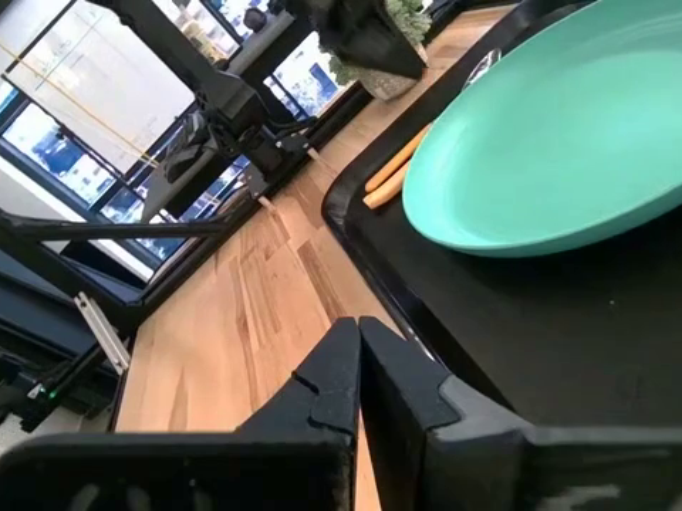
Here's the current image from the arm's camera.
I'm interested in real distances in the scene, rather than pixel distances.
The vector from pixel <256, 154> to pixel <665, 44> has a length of 21 in.
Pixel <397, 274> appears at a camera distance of 15 in.
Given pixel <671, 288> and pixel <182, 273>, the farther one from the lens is pixel <182, 273>.
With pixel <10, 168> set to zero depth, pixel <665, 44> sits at -111 in.
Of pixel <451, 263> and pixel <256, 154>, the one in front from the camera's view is pixel <451, 263>.
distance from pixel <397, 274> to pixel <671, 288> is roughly 7 in
